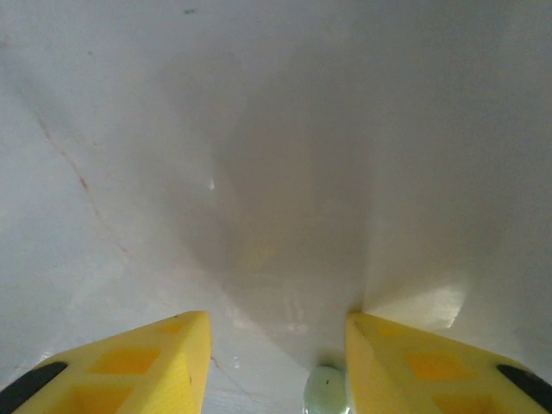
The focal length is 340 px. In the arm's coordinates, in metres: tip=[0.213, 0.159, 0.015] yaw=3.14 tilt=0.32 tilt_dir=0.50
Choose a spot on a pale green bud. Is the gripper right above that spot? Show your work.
Pale green bud: at (326, 392)
Going straight down, the gripper lands at: (282, 317)
Offset right in the picture ~ 0.016 m
Offset up in the picture ~ -0.019 m
Picture right, in the arm's axes = (cos(yaw), sin(yaw)) = (cos(3.14), sin(3.14)) = (-1.000, 0.002)
Picture up, in the arm's axes = (-sin(yaw), cos(yaw)) = (-0.002, -1.000)
Move = offset right * picture right + offset up * picture up = 0.016 * (-1.000, 0.002) + (-0.019) * (-0.002, -1.000) = (-0.016, 0.019) m
New position = tip + move = (0.213, 0.159) + (-0.016, 0.019) = (0.197, 0.178) m
Distance to move = sqrt((-0.016)**2 + 0.019**2) = 0.025 m
Lined up (within 0.02 m)? 0.025 >= 0.02, so no
